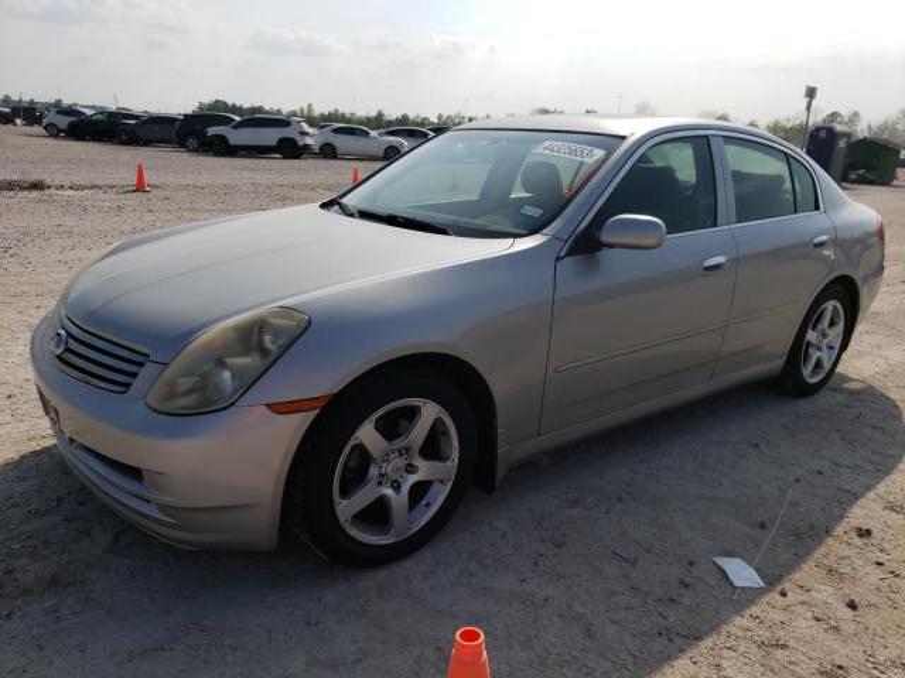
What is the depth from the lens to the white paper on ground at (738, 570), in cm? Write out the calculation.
Edges: (713, 557), (765, 586)
Actual size across the view ≈ 23.1 cm
Size in the image = √((765 − 713)² + (586 − 557)²) = 60 px
Focal length ≈ 770 px
Distance = focal length × actual size ÷ size in the image = 770 × 23.1 ÷ 60 = 296.4 cm
